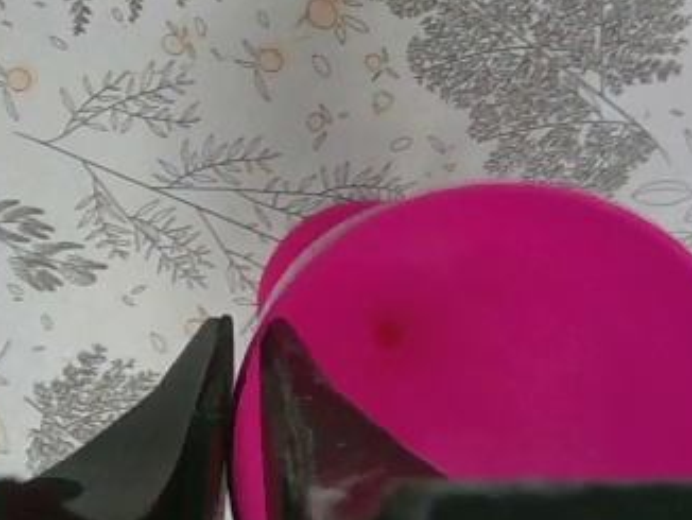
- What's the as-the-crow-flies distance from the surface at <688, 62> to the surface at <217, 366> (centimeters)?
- 23.7cm
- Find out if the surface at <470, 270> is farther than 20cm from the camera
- no
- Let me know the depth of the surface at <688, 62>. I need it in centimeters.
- 29.8cm
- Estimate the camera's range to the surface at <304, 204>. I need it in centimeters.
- 28.9cm
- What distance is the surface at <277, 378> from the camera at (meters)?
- 0.114m
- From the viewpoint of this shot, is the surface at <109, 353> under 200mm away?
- no
